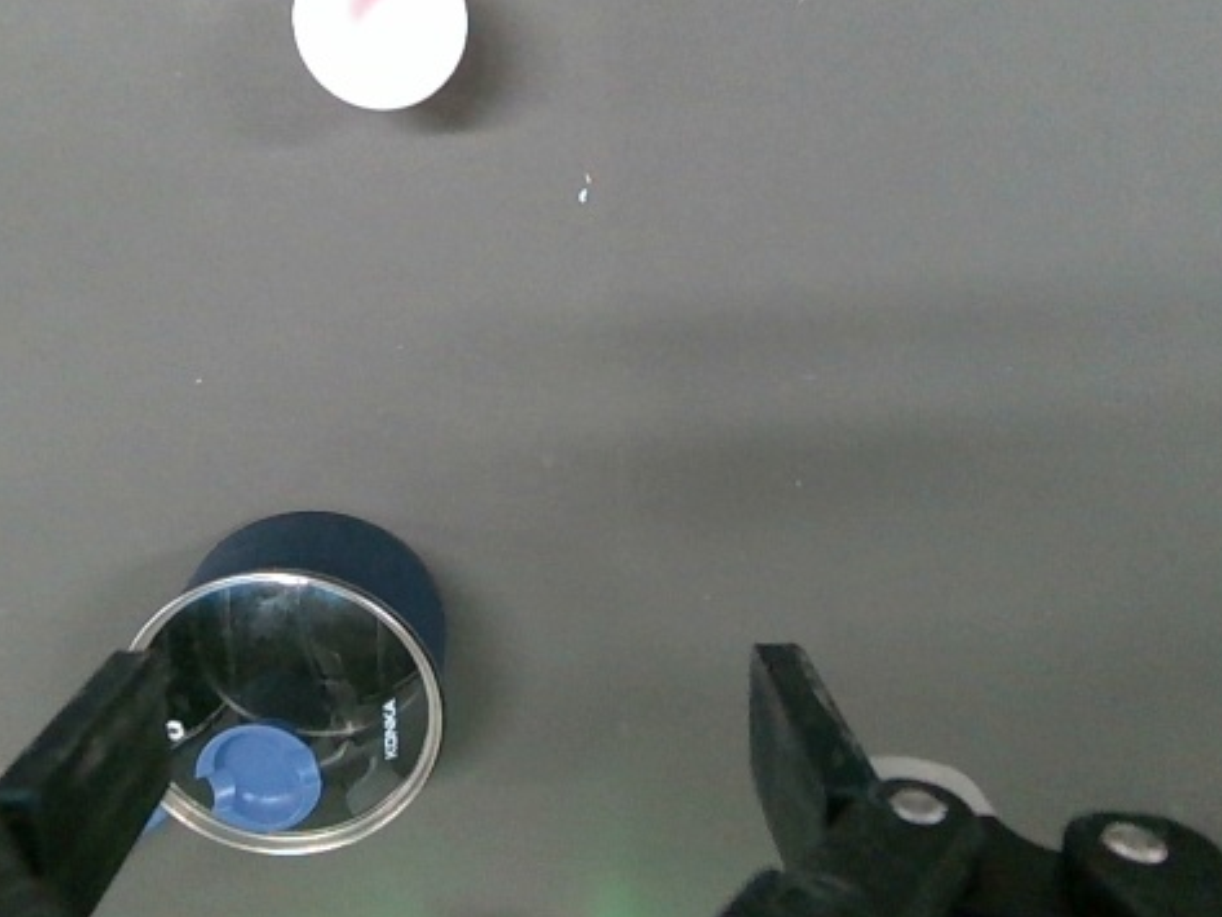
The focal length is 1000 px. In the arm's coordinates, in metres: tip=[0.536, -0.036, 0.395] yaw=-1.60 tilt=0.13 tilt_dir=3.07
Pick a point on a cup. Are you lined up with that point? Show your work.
Cup: pixel (381, 21)
Going straight down, the gripper lands at: (510, 286)
Offset right in the picture ≈ -0.058 m
Offset up in the picture ≈ 0.138 m
Picture right, in the arm's axes = (cos(yaw), sin(yaw)) = (cos(-1.60), sin(-1.60)) = (-0.029, -1.000)
Picture up, in the arm's axes = (-sin(yaw), cos(yaw)) = (1.000, -0.029)
Move = offset right × picture right + offset up × picture up = -0.058 × (-0.029, -1.000) + 0.138 × (1.000, -0.029) = (0.140, 0.054) m
New position = tip + move = (0.536, -0.036) + (0.140, 0.054) = (0.676, 0.018) m
Length of the move = √(0.140² + 0.054²) = 0.150 m
Lined up (within 0.02 m)? 0.150 ≥ 0.02, so no
